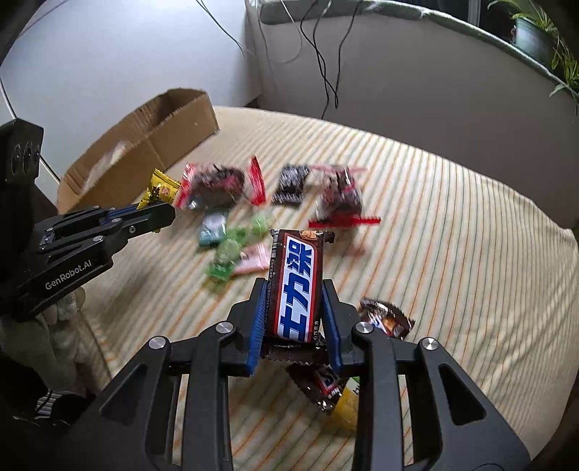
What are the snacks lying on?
A striped cloth
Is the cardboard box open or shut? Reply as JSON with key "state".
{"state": "open"}
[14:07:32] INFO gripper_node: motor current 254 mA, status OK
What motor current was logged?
The logged motor current was 254 mA.
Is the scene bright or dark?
The scene is fairly bright and evenly lit.
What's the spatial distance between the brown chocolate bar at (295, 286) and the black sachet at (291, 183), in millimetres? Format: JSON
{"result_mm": 118}
